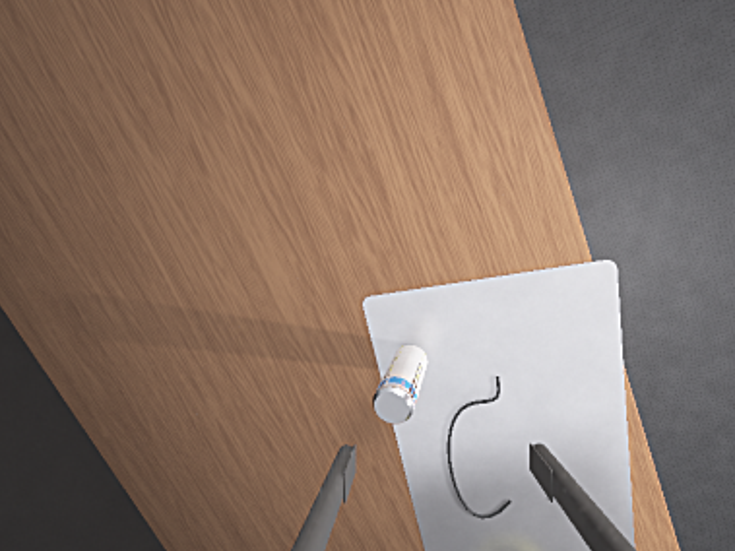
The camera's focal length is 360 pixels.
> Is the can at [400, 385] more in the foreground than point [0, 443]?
yes
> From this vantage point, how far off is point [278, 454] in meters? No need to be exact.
0.70 meters
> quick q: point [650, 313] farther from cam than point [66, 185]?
yes
